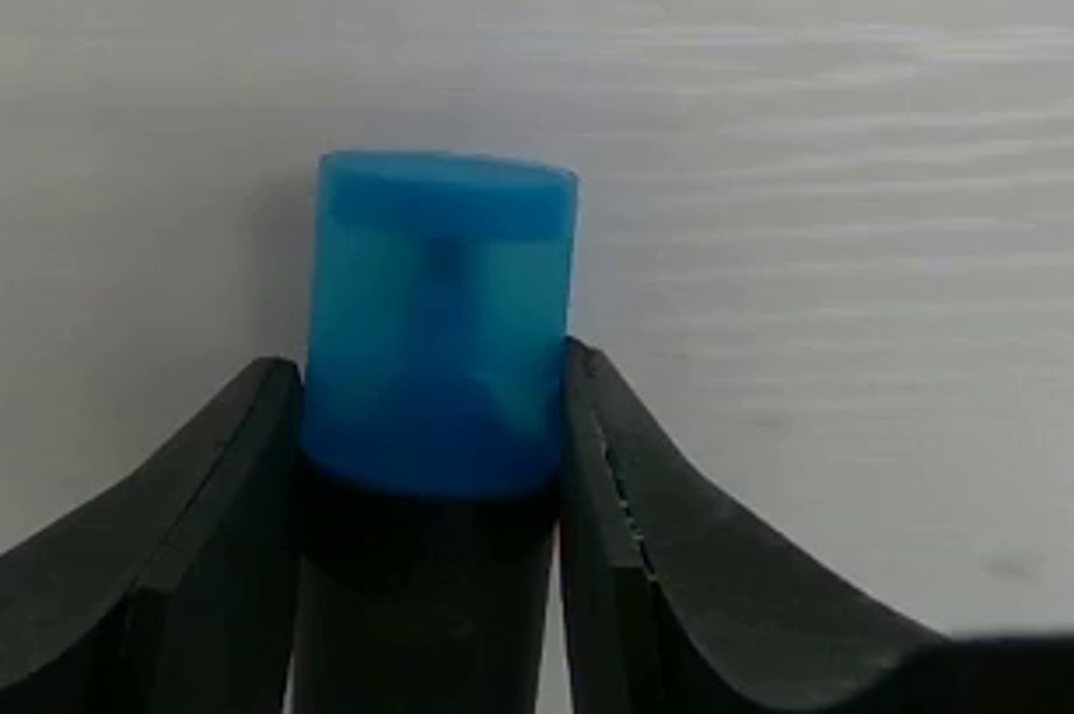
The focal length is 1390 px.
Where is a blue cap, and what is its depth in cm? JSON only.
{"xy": [442, 250], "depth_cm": 12.9}
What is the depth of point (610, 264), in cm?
16.0
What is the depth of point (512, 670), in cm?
13.6
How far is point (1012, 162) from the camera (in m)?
0.16
